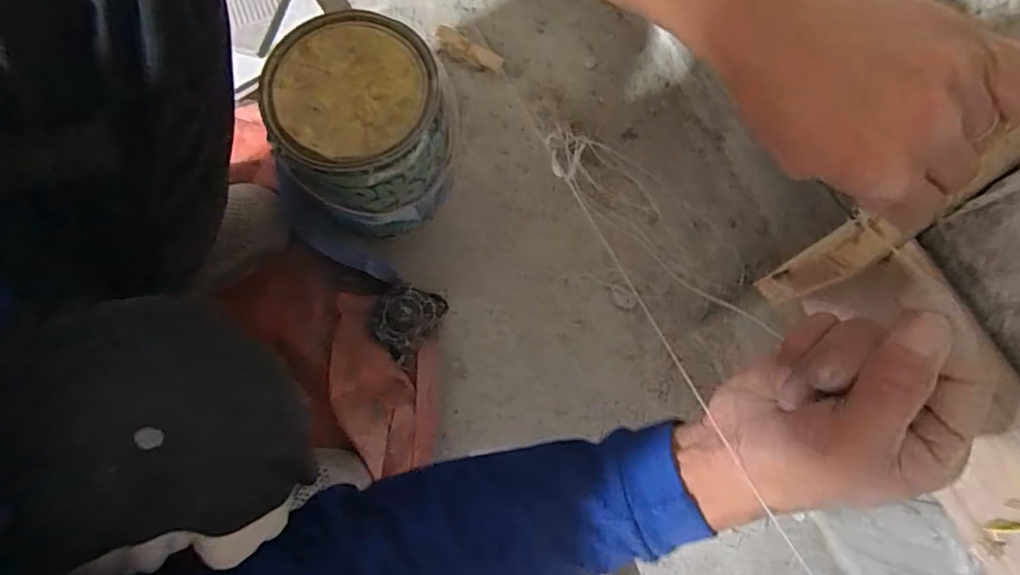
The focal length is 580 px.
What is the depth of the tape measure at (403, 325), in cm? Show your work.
Edge pixels: (443, 297), (392, 358)
Real span ≈ 8.9 cm
Span in the image = √((443 − 392)² + (358 − 297)²) = 80 px
Distance from the camera = focal length × real span ÷ span in the image = 580 × 8.9 ÷ 80 = 64.5 cm
